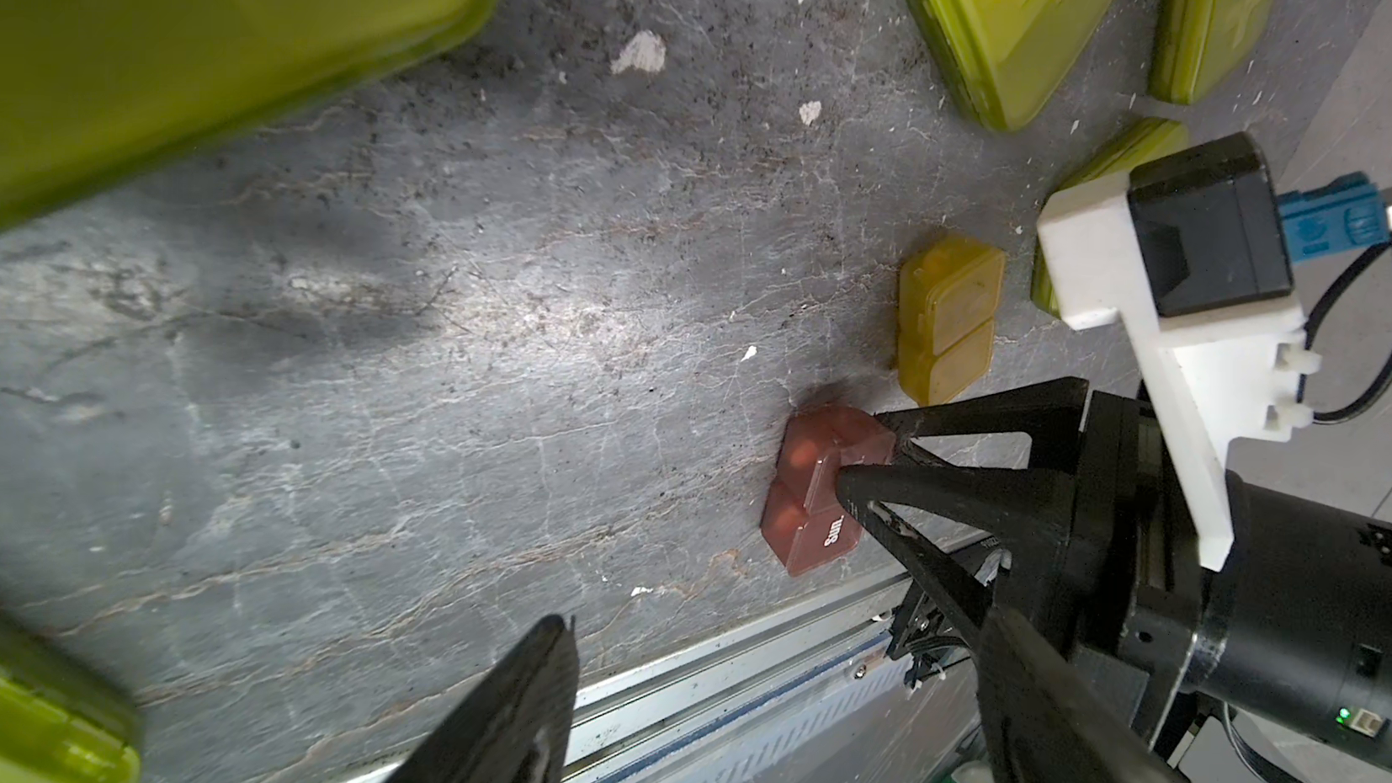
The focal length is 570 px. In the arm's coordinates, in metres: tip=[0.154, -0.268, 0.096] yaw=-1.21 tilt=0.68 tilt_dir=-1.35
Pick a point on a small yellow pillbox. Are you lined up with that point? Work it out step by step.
Small yellow pillbox: at (945, 322)
Where the gripper would land if lowered vertically: (581, 398)
Error right in the image ≈ 0.124 m
Error up in the image ≈ -0.012 m, after correcting for the viewing angle (in raw pixels, the point is above the landing spot)
Image right, in the arm's axes = (cos(yaw), sin(yaw)) = (cos(-1.21), sin(-1.21)) = (0.353, -0.936)
Image up, in the arm's axes = (-sin(yaw), cos(yaw)) = (0.936, 0.353)
Move = error right · image right + error up · image up = 0.124 · (0.353, -0.936) + (-0.012) · (0.936, 0.353) = (0.033, -0.120) m
New position = tip + move = (0.154, -0.268) + (0.033, -0.120) = (0.187, -0.388) m
Distance to move = √(0.033² + (-0.120)²) = 0.124 m
Lined up (within 0.02 m)? 0.124 ≥ 0.02, so no
